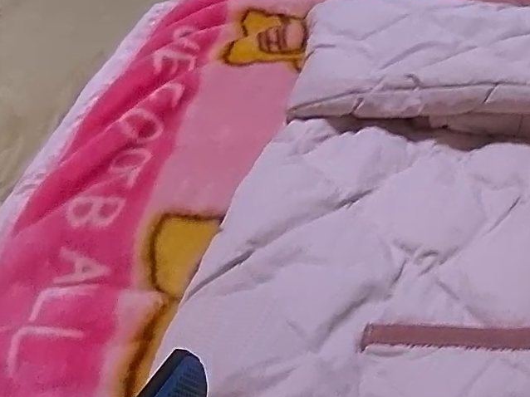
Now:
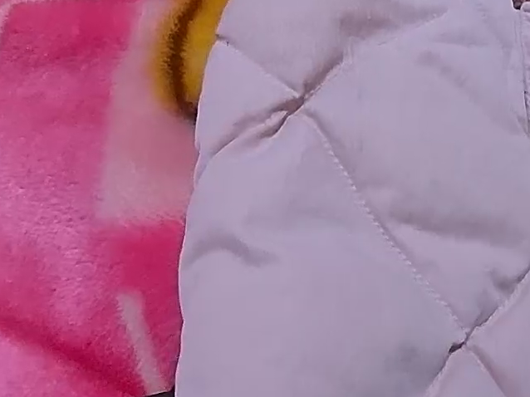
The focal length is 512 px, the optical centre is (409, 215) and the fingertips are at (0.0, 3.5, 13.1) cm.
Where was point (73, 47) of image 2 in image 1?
[64, 380]
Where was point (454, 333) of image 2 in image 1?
out of view
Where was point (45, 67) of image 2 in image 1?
[48, 391]
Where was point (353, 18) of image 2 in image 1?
[218, 395]
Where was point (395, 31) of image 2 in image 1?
out of view
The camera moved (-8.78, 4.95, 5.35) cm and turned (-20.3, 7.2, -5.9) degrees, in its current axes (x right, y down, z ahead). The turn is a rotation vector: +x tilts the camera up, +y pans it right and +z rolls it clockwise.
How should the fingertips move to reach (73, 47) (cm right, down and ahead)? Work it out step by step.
In image 1: (64, 380)
Lens distortion: too large to triangulate
Depth ~ 14.4 cm
Right of the camera ~ -11.8 cm
Down from the camera ~ -5.9 cm
Offset = (right, down, depth) - fingertips = (-11.8, -5.9, 14.4) - (0.0, 3.5, 13.1) = (-11.8, -9.4, 1.3) cm
Between the fingers? no
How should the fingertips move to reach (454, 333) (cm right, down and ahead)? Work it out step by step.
In image 1: out of view, so can't triangulate
Depth ~ 10.6 cm
Right of the camera = (x - centre x) * depth / focal length = (454 - 409) * 10.6 / 512 = 0.9 cm
Down from the camera = (y - centre y) * depth / focal length = (333 - 215) * 10.6 / 512 = 2.4 cm
Offset = (right, down, depth) - fingertips = (0.9, 2.4, 10.6) - (0.0, 3.5, 13.1) = (0.9, -1.1, -2.5) cm
Between the fingers? maybe
